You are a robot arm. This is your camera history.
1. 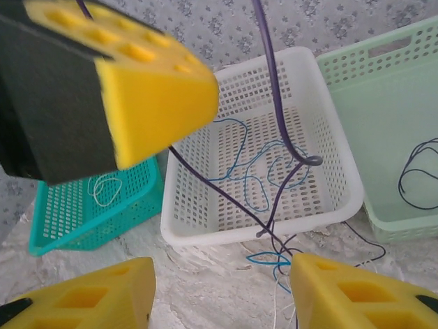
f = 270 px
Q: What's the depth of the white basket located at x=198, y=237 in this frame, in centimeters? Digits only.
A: 34.9
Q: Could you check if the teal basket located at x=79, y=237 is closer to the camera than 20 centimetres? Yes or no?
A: no
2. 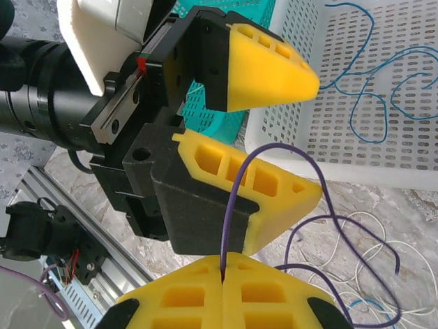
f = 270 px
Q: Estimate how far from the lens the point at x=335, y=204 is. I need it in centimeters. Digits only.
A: 34.1
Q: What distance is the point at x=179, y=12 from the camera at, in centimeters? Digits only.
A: 56.0
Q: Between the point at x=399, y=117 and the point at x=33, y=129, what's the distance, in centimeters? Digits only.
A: 37.7
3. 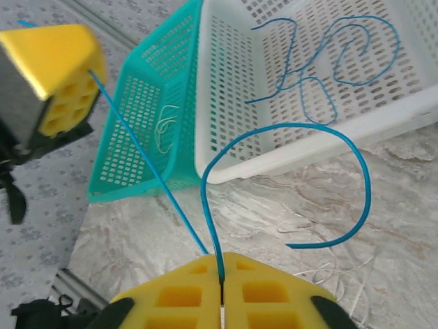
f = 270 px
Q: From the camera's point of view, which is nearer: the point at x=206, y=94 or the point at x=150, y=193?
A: point at x=206, y=94
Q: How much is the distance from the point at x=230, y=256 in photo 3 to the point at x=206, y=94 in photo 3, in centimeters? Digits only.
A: 28.6
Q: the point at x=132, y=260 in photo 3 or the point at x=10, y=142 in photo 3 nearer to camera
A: point at x=10, y=142 in photo 3
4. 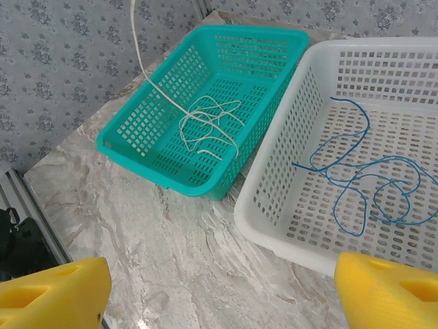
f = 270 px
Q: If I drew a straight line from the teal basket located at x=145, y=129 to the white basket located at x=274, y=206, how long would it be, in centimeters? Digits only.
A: 30.1
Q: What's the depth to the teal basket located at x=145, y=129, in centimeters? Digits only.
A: 53.6
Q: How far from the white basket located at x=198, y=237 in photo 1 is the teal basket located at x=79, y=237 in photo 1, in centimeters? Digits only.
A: 24.8
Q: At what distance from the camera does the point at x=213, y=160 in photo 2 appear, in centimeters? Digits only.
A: 10.3
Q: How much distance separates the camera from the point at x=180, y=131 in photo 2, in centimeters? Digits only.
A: 10.1
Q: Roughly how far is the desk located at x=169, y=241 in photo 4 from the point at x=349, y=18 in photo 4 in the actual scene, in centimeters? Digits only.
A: 58.2
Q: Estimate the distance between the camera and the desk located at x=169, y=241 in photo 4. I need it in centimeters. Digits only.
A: 44.2
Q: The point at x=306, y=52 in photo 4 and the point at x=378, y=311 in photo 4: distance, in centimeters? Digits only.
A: 43.6
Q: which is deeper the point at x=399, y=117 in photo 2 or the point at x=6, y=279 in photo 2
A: point at x=6, y=279 in photo 2
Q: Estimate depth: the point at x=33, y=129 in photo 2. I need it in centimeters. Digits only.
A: 14.2
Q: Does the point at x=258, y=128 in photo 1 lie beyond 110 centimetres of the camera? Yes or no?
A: no
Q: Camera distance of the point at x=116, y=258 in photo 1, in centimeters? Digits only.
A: 51.2
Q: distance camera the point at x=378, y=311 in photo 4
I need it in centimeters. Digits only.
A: 7.1
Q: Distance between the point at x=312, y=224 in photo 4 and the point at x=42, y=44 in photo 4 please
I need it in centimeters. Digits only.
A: 69.5
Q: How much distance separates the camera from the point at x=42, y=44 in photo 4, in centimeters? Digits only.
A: 62.4
